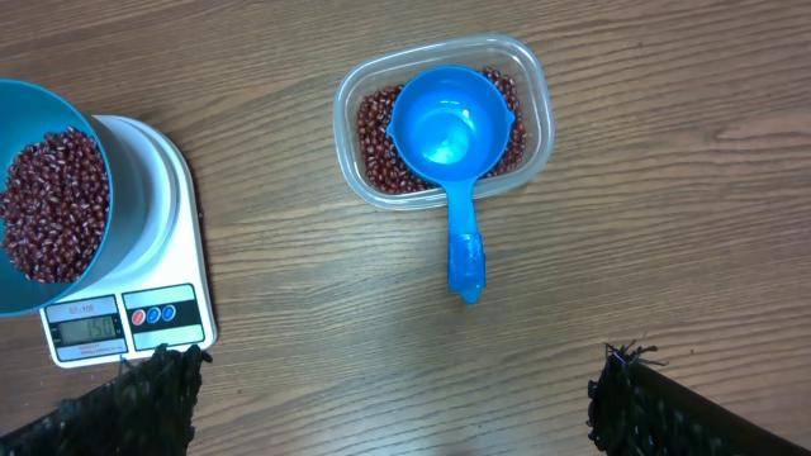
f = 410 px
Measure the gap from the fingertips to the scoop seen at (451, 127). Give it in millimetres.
About 276 millimetres.
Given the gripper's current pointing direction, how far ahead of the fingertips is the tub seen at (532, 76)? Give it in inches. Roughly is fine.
About 10 inches.
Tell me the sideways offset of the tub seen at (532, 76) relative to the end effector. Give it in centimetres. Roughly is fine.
9 centimetres to the right.
